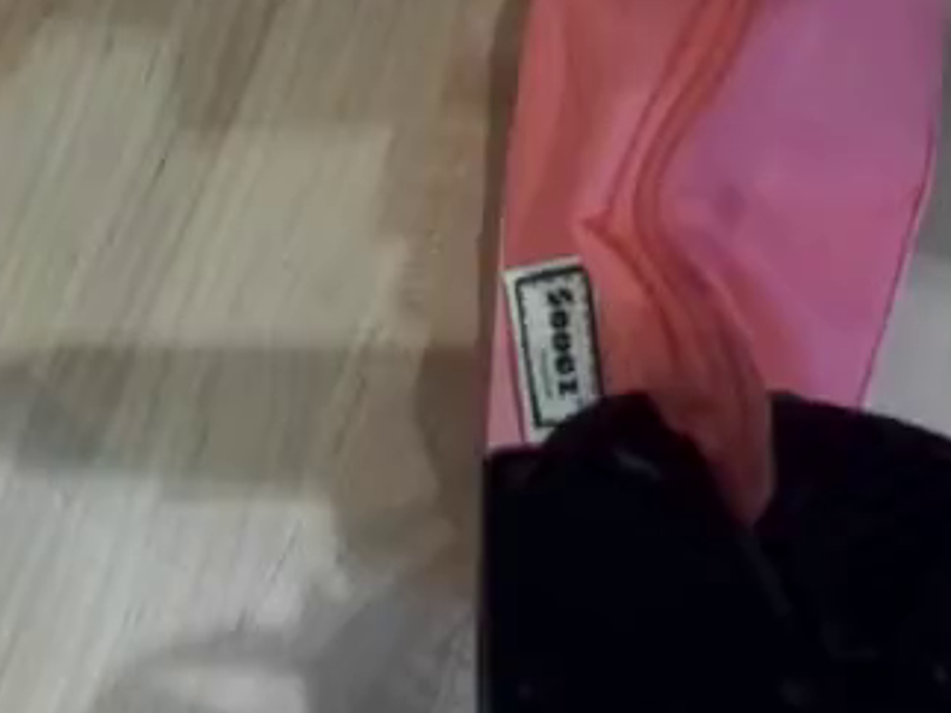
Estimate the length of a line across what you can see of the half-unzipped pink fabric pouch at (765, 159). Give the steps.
Real size ≈ 8.7 cm
Endpoints: (520, 101), (924, 197)
Size in pixels = √((924 - 520)² + (197 - 101)²) = 415 px
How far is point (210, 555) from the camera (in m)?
0.242
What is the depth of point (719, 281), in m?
0.196
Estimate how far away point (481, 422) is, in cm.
25.6
